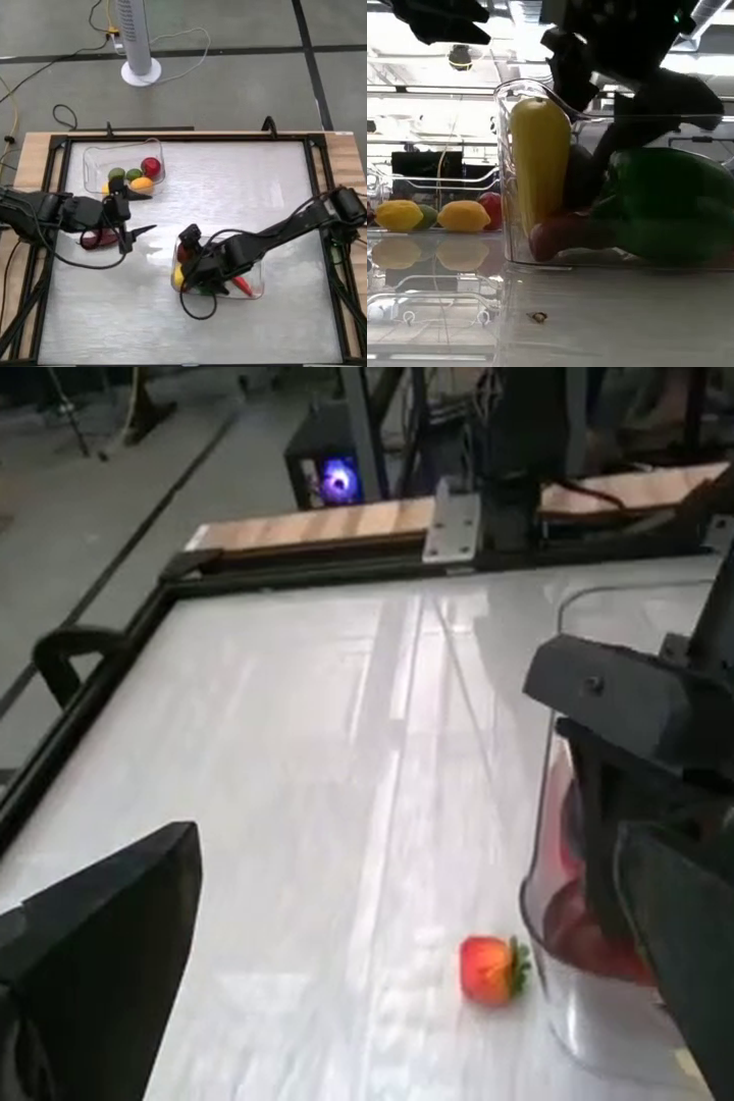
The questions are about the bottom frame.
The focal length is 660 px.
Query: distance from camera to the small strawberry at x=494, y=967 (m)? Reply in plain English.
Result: Relative to the camera, the small strawberry at x=494, y=967 sits at a depth of 0.321 m.
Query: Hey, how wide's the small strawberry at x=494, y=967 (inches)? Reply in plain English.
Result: From the image, the width of the small strawberry at x=494, y=967 is estimated at 1.3 in.
